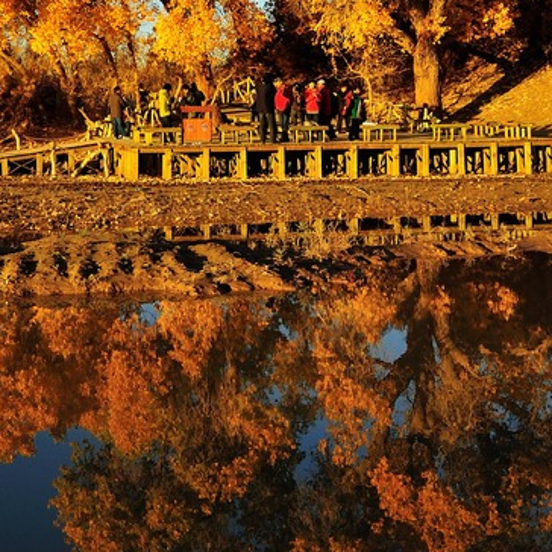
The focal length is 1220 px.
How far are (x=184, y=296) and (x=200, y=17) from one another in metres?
21.2

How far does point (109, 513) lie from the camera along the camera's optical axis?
747 cm

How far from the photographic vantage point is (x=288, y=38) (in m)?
42.0

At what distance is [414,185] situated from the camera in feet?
89.5

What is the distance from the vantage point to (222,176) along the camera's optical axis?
29316mm

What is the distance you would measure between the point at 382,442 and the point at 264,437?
0.86 meters

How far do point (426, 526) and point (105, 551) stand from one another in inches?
72.7

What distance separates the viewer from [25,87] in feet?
140

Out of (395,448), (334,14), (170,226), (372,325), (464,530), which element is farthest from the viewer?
(334,14)

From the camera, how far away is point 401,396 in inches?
399

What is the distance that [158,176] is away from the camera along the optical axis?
1163 inches

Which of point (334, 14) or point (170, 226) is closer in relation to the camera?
point (170, 226)

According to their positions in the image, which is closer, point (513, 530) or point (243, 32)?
point (513, 530)

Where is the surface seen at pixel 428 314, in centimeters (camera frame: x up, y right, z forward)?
(-42, 168, 1351)

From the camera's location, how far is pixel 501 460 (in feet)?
27.7

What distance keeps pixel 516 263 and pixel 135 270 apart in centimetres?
527

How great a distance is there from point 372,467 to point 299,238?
11095 millimetres

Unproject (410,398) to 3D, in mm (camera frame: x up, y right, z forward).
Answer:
(-991, 1092, 10050)

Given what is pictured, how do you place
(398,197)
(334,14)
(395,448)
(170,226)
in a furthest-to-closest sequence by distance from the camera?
1. (334,14)
2. (398,197)
3. (170,226)
4. (395,448)

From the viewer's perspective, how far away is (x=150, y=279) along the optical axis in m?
15.4

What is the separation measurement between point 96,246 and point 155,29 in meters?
19.2

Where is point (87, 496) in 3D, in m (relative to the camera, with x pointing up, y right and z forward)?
(-1.40, -1.20, 7.77)

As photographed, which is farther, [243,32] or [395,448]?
[243,32]
